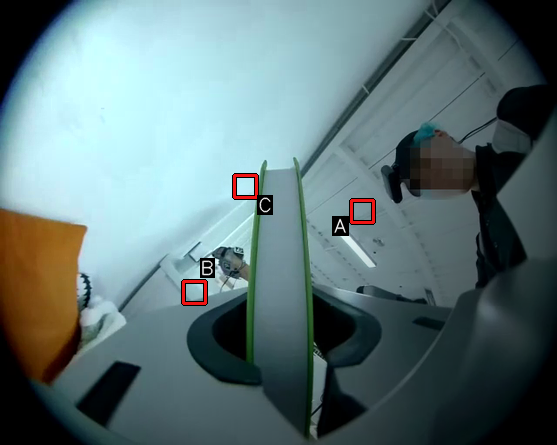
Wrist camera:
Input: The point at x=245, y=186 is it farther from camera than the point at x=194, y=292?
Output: yes
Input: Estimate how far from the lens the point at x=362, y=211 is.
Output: 1.99m from the camera.
